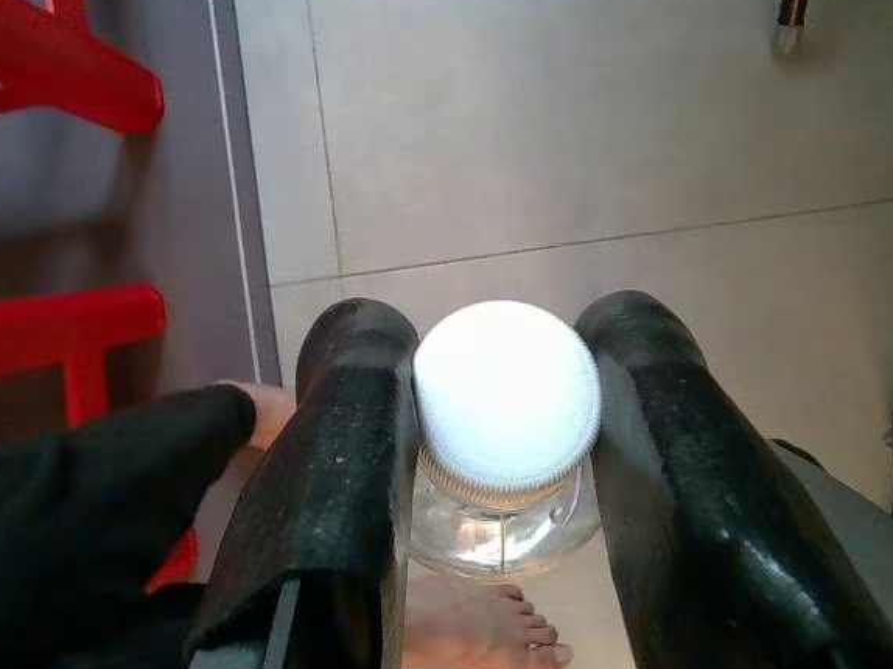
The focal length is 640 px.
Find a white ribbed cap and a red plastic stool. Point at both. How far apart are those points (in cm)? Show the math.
White ribbed cap: at (506, 377), depth: about 8.4 cm
Red plastic stool: at (73, 341), depth: about 63.0 cm
Difference across the image: about 39.0 cm
Depth difference = 63.0 - 8.4 = 54.6 cm
Distance = sqrt(difference across the image^2 + depth difference^2) = sqrt(39.0^2 + 54.6^2) = 67.1 cm
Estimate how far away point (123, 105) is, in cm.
71.7
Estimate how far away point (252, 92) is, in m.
0.745
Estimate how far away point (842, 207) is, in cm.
62.7
